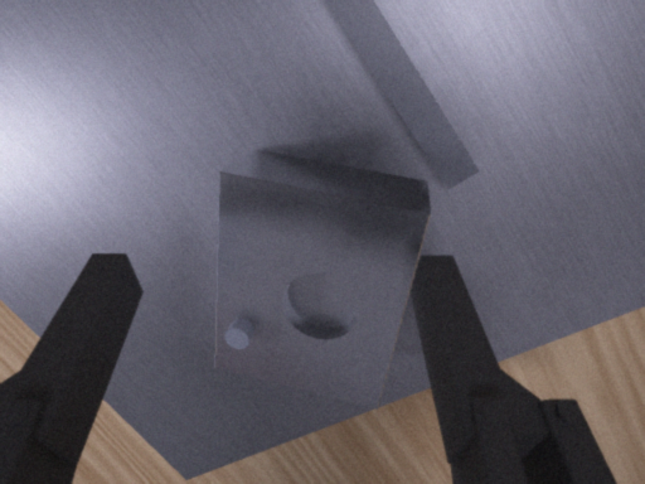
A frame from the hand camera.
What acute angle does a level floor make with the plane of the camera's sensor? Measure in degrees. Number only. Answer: 27
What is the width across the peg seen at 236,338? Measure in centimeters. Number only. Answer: 1.0
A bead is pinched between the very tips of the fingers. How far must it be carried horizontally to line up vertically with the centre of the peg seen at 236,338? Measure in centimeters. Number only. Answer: 4.9
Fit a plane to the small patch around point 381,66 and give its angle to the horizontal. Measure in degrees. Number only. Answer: 0
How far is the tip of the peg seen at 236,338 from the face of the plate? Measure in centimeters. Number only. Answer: 0.7
